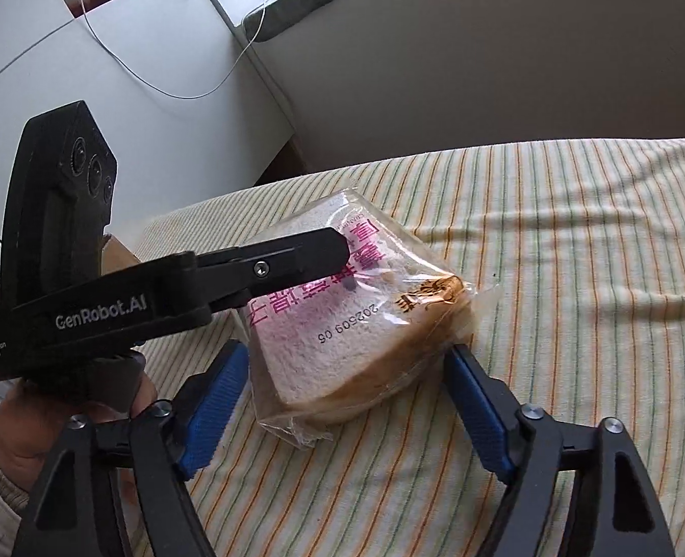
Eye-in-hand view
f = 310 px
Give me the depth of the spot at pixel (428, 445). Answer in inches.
4.0 inches
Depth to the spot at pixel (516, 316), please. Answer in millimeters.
115 millimeters
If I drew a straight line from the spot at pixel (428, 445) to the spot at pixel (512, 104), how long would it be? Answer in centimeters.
59.1 centimeters
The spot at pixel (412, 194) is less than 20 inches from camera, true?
yes
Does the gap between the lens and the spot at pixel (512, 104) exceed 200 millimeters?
yes
